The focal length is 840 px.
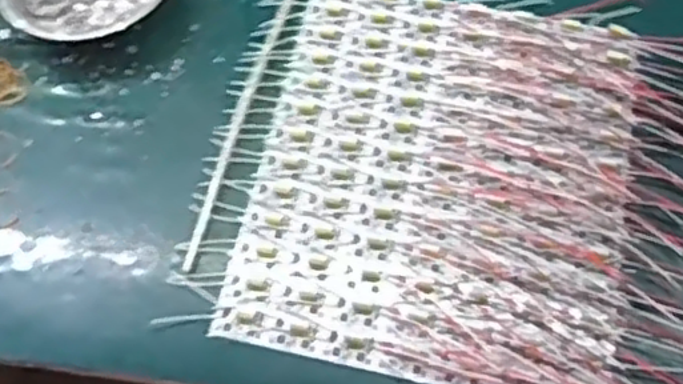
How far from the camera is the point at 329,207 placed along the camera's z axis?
57.0 centimetres

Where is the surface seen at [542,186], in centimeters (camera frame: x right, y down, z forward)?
(13.5, -0.4, 57.3)

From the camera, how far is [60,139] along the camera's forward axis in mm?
594

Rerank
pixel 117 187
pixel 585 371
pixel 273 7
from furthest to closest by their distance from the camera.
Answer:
pixel 273 7 > pixel 117 187 > pixel 585 371

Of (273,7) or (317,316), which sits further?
(273,7)

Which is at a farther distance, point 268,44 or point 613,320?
point 268,44

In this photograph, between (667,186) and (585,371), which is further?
(667,186)

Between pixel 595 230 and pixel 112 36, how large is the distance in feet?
1.238

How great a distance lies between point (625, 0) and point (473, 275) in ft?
0.853

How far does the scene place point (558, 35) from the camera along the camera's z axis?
0.633 metres

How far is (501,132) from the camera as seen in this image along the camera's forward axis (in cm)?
59.5

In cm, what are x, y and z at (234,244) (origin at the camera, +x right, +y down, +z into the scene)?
(-7.1, 3.5, 55.7)

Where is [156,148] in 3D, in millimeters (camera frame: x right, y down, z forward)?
(-131, -30, 590)

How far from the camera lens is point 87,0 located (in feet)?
2.122

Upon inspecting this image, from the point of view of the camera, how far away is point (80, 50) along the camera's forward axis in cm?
62.9

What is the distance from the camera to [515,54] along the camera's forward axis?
2.044 ft

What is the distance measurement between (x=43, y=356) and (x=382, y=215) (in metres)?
0.234

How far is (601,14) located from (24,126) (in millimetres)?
436

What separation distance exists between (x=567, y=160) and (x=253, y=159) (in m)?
0.216

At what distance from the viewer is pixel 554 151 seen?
0.585 m

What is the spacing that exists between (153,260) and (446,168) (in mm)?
206

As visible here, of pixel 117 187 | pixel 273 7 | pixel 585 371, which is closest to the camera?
pixel 585 371

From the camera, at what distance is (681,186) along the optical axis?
0.578m
